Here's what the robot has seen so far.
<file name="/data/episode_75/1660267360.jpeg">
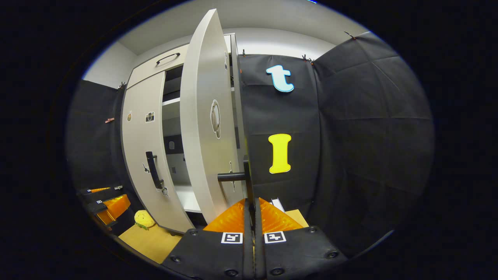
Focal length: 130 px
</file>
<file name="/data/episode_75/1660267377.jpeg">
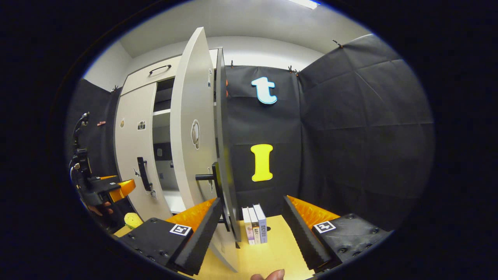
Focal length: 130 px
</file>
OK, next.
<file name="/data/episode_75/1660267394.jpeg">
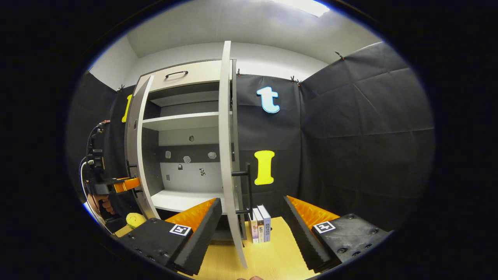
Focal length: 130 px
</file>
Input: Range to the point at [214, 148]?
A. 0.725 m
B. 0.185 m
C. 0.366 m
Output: A
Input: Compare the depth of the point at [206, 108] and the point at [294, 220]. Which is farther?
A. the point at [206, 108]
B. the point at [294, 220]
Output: A
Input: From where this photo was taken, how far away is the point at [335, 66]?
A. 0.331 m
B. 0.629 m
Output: B
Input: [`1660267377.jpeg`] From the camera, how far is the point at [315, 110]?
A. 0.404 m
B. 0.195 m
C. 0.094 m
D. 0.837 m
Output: D
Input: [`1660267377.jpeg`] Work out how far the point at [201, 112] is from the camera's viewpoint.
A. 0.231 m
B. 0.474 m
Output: A
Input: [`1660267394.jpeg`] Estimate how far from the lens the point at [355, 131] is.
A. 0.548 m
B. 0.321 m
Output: A
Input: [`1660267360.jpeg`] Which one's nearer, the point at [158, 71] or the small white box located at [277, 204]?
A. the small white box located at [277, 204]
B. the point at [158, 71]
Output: B
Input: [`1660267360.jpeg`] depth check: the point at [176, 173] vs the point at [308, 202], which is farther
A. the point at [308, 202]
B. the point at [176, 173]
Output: A
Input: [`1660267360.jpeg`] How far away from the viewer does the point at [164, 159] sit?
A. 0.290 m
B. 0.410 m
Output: A
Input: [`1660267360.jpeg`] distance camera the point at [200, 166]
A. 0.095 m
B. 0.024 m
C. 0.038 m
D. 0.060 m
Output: A
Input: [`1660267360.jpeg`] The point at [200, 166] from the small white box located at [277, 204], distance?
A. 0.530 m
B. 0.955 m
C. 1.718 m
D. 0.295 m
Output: A
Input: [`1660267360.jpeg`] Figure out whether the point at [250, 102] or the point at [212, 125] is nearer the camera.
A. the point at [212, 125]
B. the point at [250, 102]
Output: A
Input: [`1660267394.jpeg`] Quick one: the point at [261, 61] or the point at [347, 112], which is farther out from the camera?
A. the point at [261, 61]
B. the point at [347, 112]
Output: A
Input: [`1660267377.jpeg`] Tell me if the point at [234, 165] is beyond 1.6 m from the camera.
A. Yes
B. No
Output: B
